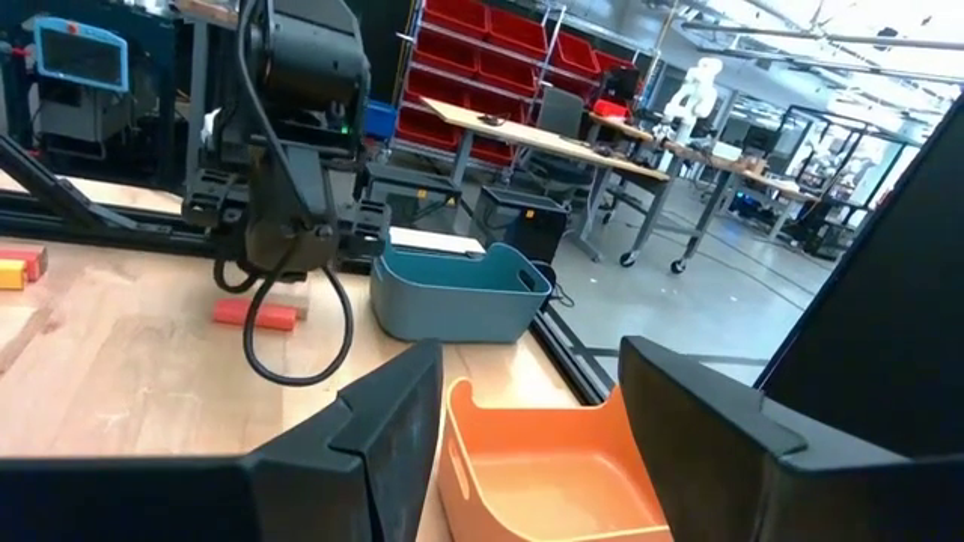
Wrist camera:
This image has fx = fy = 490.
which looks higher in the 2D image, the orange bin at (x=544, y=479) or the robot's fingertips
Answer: the robot's fingertips
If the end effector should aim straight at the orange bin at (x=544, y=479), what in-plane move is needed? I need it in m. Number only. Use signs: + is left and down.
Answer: [-0.039, +0.248]
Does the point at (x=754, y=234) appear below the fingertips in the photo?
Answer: no
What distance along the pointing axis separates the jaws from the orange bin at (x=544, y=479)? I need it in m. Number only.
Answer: 0.224
